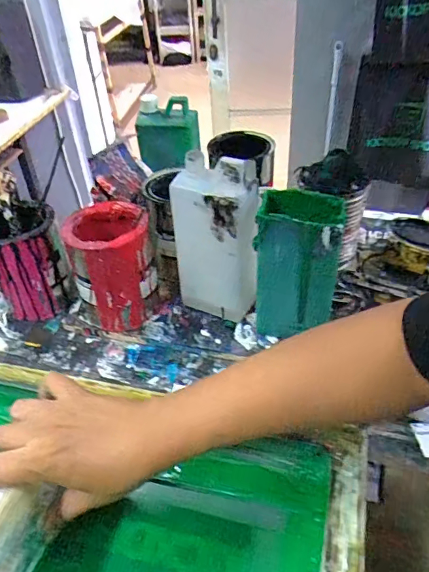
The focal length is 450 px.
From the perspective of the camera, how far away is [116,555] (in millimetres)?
406

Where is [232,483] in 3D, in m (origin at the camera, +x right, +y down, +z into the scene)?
(0.017, 0.193, 0.446)

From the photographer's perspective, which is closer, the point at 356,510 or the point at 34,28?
the point at 356,510

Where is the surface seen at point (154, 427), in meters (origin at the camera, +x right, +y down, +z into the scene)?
(-0.047, 0.111, 0.354)

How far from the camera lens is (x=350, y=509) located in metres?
0.379

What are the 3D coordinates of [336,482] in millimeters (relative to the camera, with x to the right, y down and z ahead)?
(106, 171, 398)

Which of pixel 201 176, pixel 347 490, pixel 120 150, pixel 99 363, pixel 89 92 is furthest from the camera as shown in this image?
pixel 89 92

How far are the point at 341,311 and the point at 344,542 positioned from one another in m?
0.339

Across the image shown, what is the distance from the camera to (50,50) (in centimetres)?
176.2

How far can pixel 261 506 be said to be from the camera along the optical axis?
42.8 centimetres

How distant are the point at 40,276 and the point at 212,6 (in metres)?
1.432

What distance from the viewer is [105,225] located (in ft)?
2.027

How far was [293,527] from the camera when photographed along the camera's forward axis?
41.0cm

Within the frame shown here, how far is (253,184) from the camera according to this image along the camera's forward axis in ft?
1.788

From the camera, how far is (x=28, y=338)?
2.100ft

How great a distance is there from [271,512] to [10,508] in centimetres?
22.7

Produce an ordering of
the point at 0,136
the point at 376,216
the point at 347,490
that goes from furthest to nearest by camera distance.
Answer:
the point at 0,136 > the point at 376,216 > the point at 347,490

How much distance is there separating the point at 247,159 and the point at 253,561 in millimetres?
533

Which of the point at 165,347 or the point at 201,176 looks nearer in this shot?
the point at 201,176

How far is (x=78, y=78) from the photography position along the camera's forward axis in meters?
2.055

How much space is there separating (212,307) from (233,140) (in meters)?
0.276

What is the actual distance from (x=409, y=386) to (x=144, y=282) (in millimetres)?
355

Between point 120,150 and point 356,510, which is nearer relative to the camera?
point 356,510
